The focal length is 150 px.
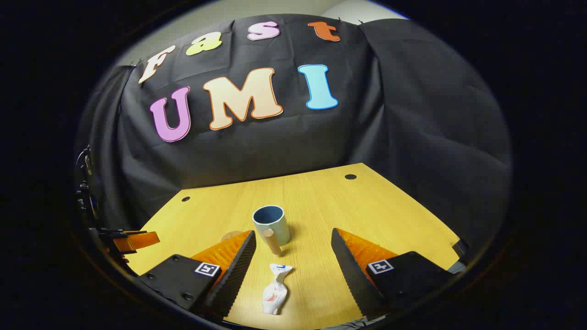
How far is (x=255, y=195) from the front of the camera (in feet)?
1.856

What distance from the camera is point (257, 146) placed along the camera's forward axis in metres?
0.639

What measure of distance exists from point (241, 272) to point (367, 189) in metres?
0.496

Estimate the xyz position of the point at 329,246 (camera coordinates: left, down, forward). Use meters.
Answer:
(-0.081, 0.199, 0.282)

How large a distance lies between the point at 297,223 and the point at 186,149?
0.636 m

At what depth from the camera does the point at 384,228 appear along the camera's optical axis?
0.940 feet

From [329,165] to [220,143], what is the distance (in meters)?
0.545

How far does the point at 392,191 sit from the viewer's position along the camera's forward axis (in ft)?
1.380

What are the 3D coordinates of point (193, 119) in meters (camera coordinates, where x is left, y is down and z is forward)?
(0.462, -0.257, 0.523)

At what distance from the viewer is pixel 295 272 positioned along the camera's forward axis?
229mm

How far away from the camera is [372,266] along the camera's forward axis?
62mm

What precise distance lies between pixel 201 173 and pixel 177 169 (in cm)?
15.8

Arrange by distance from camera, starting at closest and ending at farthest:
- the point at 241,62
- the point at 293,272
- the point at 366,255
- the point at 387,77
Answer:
the point at 366,255 < the point at 293,272 < the point at 241,62 < the point at 387,77

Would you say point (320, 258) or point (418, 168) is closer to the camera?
point (320, 258)

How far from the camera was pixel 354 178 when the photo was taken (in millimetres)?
560

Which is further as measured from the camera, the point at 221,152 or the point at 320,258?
the point at 221,152

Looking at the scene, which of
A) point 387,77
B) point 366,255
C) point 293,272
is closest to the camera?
point 366,255

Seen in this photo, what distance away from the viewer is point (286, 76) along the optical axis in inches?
21.21

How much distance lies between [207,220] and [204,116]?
494 mm

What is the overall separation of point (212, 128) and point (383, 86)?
3.162ft

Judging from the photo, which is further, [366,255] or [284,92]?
[284,92]

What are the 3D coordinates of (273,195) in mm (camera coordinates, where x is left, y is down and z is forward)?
(77, 118, 547)

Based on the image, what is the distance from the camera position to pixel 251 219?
0.427 meters
